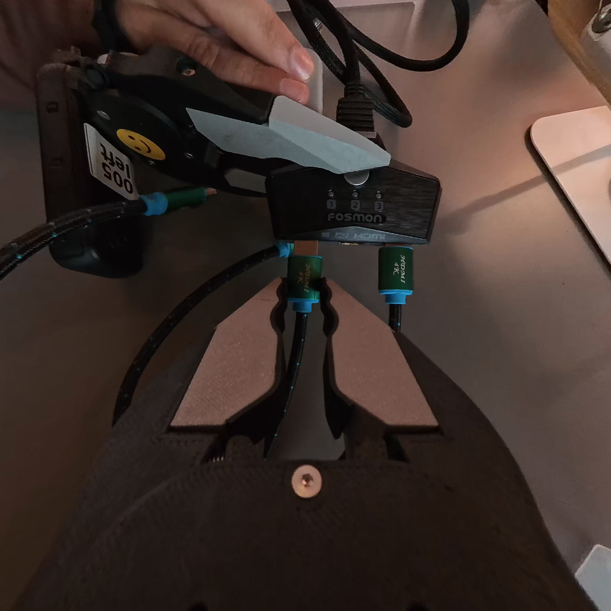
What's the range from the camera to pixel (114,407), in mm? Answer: 154 mm.
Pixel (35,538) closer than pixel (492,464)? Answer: No.
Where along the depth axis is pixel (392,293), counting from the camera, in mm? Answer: 145 mm.
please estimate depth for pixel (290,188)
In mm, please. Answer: 140 mm.
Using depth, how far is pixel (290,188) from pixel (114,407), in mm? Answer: 165 mm.
